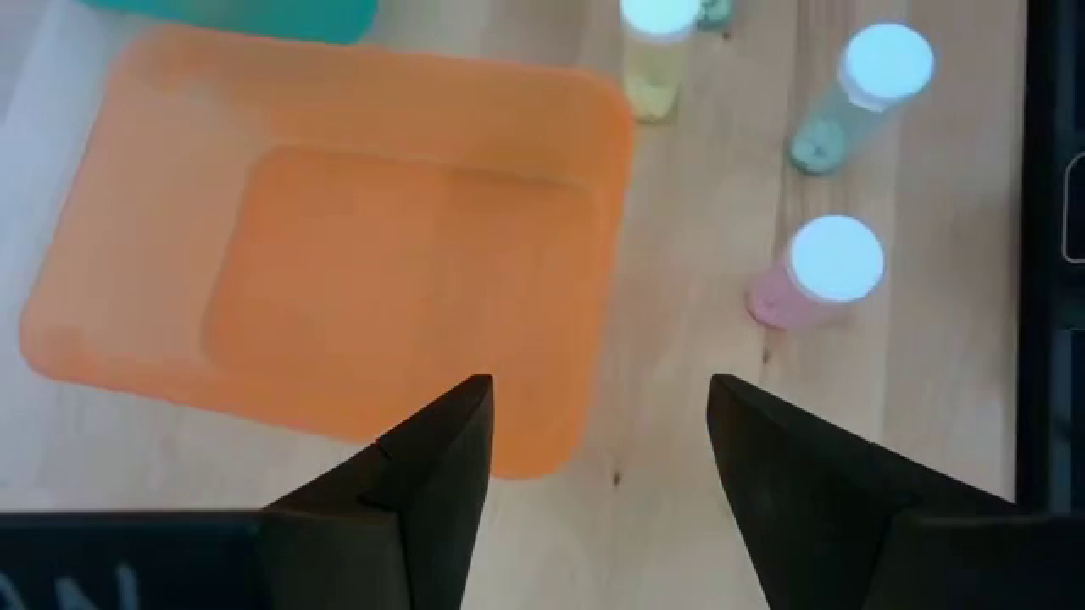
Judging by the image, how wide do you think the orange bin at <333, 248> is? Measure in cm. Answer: 19.5 cm.
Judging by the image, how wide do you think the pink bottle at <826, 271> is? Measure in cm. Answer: 2.3 cm.
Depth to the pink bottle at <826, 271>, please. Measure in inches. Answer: 6.4 in.
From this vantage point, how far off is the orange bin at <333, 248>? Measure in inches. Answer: 9.6 in.
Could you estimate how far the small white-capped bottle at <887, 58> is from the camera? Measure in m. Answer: 0.173 m.
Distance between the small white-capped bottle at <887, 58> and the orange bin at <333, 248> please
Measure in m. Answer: 0.222 m.
